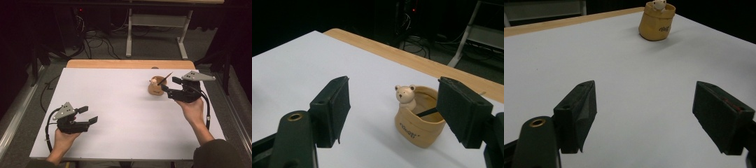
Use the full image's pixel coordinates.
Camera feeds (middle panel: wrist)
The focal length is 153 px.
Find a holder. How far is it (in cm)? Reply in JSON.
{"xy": [420, 121], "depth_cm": 21.2}
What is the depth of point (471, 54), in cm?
173.3
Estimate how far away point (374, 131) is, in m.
0.283
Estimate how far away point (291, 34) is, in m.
1.123
